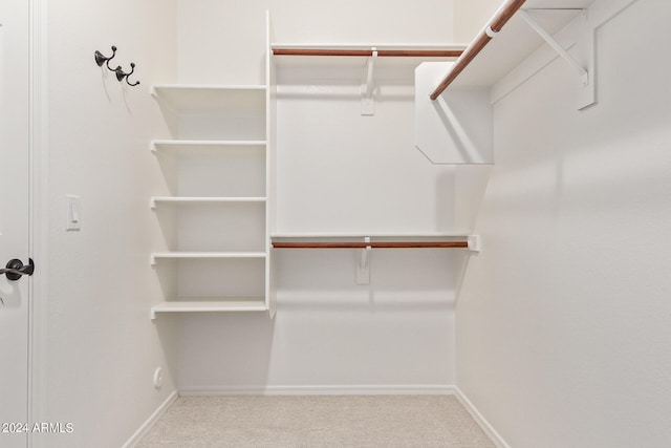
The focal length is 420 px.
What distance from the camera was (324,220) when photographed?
97.5 inches

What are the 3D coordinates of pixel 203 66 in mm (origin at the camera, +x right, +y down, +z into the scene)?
(-781, -934, 2469)

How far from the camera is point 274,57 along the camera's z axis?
2.33 meters

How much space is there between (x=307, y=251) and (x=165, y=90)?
1163 millimetres

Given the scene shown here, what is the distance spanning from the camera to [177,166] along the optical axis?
8.06ft

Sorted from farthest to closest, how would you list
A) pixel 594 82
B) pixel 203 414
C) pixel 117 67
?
pixel 203 414
pixel 117 67
pixel 594 82

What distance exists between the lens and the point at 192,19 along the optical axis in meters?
2.47

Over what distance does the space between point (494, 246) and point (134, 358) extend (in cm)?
174

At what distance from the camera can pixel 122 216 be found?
179 cm

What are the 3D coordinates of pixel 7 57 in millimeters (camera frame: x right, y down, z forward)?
(-924, -470, 1173)

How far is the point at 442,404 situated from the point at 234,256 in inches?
56.0

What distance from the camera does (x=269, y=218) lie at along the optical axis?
2.18 metres

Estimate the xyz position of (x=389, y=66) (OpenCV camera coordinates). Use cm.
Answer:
(31, -91, 240)

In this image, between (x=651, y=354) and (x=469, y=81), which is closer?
(x=651, y=354)

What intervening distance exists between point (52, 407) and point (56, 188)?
700mm

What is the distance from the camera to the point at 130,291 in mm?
1875

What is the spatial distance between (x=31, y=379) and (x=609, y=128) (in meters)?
1.82

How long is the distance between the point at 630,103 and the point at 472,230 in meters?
1.20

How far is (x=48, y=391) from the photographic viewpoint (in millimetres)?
1303

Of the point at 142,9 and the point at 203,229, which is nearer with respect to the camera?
the point at 142,9

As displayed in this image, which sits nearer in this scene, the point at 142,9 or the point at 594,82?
the point at 594,82

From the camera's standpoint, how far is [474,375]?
2.18 m

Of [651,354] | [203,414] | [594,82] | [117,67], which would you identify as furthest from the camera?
[203,414]
